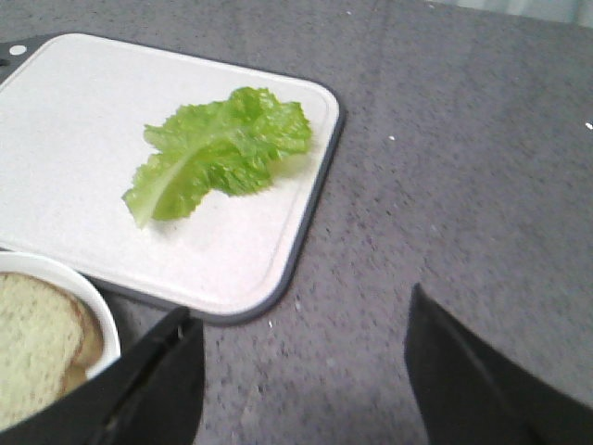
Input: Point (43, 115) and point (548, 354): which of them is farther from the lens?
Output: point (43, 115)
Input: Point (536, 358) and point (504, 222): which of them is farther from the lens?
Output: point (504, 222)
Input: Point (214, 16) and point (76, 432): which of them is farther from the lens?
Output: point (214, 16)
Input: Estimate depth: point (206, 227). Round it.
Output: 33 centimetres
Input: If I drew a straight line from point (536, 358) to point (206, 227), how long would it be? Round it.
Output: 23 centimetres
